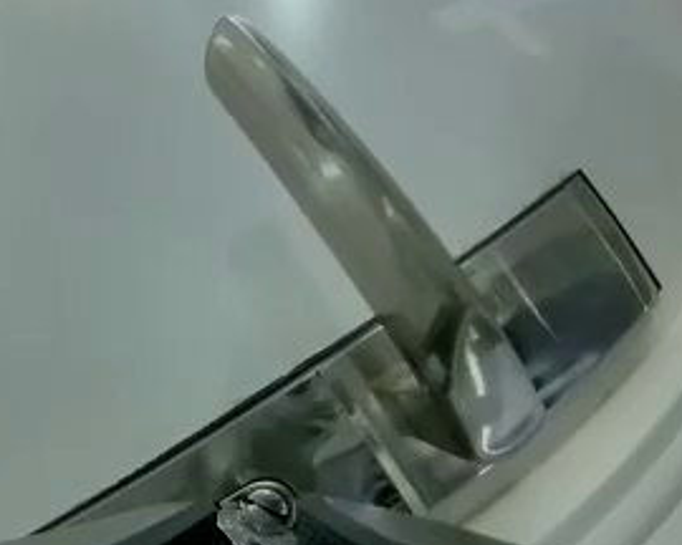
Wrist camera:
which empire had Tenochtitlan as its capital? The Aztec Empire
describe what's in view A shiny metal lever sticks out over a reflective metal plate on a pale, smooth surface, with part of the gripper and a screw at the bottom edge.
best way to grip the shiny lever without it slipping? Firm grip, soft non-slip pads
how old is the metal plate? Can't tell from the photo
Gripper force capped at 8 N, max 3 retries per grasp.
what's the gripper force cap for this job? 8 N
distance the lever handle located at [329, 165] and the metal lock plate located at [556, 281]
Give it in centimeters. Looks like 12 cm.
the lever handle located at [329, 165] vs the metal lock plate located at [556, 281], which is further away The metal lock plate is the farther one.
